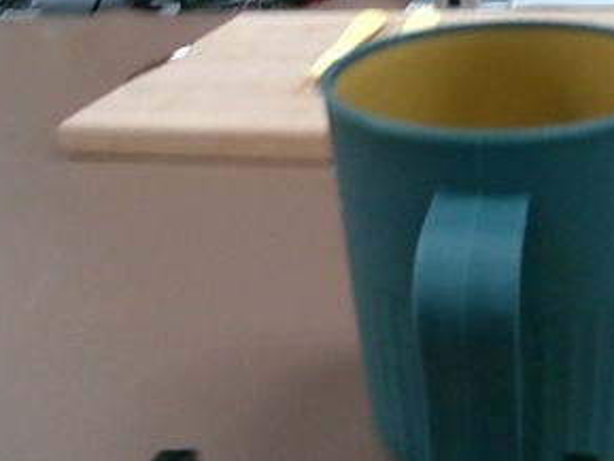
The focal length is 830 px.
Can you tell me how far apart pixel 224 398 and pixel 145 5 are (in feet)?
1.942

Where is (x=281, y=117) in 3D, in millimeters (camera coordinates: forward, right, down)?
(413, -12, -56)

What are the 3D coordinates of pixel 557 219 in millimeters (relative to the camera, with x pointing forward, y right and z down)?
(149, 47, -2)

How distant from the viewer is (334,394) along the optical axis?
0.238 metres

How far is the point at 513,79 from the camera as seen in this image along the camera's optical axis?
0.685 ft

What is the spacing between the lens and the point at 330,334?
0.265 metres

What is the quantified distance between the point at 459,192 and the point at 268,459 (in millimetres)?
102

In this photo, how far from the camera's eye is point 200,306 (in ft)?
0.952

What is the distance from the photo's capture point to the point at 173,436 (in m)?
0.231

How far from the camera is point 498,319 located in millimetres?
137

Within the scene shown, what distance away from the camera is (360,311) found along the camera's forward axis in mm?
194

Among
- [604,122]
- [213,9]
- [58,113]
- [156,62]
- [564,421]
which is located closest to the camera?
[604,122]

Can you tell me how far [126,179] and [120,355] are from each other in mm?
150

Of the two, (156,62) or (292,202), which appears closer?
(292,202)

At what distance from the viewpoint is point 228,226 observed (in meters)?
0.345

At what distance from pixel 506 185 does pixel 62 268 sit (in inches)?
8.77

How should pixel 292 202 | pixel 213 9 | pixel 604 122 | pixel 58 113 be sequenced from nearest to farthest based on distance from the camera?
pixel 604 122 < pixel 292 202 < pixel 58 113 < pixel 213 9

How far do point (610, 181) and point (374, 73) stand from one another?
0.071 meters

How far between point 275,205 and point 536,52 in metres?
0.171

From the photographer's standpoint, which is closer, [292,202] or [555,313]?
[555,313]

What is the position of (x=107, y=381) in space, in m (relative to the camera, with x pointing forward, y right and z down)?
(0.259, -0.059, 0.045)

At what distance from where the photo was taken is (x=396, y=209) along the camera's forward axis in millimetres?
160

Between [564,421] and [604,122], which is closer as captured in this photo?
[604,122]
